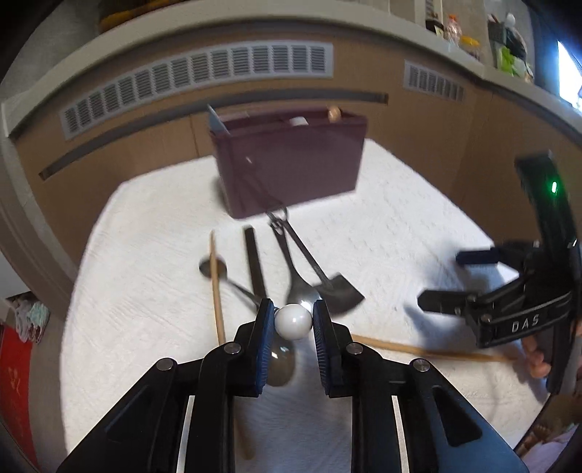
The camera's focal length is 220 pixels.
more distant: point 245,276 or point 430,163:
Point 430,163
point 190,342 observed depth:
5.9 in
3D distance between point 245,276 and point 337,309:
3.3 in
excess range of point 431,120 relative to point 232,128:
9.1 in
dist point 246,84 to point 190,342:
16.5 in
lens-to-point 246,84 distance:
13.1 in
